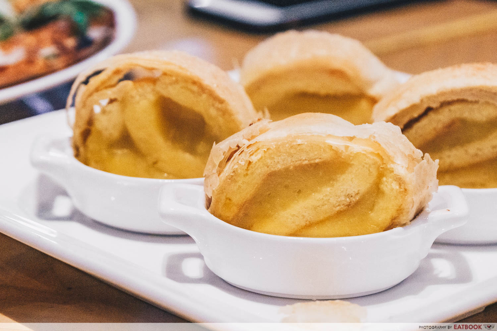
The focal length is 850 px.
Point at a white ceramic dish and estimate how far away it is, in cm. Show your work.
Pixel: (310, 253)
Opposite edges: (164, 220), (460, 225)
Size in the image = √((460 - 164)² + (225 - 220)²) = 296 px
True size ≈ 11.2 cm
Distance from the camera = focal length × true size / size in the image = 850 × 11.2 / 296 = 32.2 cm
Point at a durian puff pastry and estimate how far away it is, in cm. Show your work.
Pixel: (317, 178)
Opposite edges: (206, 178), (435, 178)
Size in the image = 435 - 206 = 229 px
True size ≈ 8.5 cm
Distance from the camera = focal length × true size / size in the image = 850 × 8.5 / 229 = 31.6 cm
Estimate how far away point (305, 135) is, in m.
0.313
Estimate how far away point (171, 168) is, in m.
0.387
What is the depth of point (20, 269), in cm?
36.6
